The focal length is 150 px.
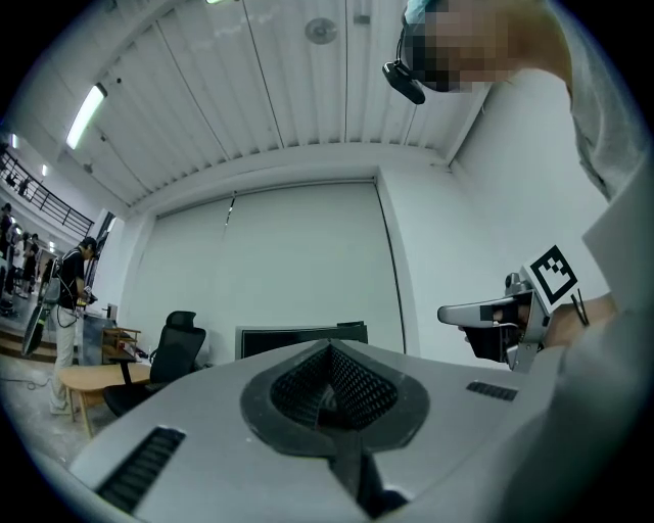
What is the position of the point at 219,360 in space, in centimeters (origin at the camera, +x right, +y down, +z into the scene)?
(-97.4, 87.4, 108.7)

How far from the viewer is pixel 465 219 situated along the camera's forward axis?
4.142 ft

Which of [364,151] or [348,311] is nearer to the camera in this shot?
[348,311]

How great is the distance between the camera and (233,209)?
1633 millimetres

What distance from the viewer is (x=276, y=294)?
1.274 meters

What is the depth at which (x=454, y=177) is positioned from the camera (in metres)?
1.485

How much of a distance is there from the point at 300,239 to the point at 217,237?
0.994 m

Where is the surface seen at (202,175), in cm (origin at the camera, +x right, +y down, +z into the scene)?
(-167.0, -118.1, 157.2)

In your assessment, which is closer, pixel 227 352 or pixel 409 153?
pixel 227 352

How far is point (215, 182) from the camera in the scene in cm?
154.0

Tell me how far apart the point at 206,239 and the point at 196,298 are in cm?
68.2

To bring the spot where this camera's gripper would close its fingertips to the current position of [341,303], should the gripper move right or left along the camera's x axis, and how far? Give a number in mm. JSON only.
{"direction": "right", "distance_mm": 107}

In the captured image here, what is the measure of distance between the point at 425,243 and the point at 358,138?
138.4cm

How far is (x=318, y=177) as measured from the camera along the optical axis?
5.390ft

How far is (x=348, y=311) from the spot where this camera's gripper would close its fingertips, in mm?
1157

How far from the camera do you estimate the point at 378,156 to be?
1502mm

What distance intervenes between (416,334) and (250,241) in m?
1.661

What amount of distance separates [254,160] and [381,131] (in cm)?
150.2

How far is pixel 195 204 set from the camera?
68.27 inches

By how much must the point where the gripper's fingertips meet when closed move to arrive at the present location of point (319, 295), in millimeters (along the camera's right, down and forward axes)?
(-77, 217, 1147)

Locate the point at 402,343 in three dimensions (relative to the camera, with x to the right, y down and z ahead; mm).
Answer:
(601, 653, 1097)

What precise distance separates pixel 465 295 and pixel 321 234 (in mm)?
1373

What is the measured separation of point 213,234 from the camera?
1.533 metres

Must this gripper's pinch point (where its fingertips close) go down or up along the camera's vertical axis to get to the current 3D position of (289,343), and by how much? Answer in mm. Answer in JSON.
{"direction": "down", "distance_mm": 140}

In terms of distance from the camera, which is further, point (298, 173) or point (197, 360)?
point (298, 173)
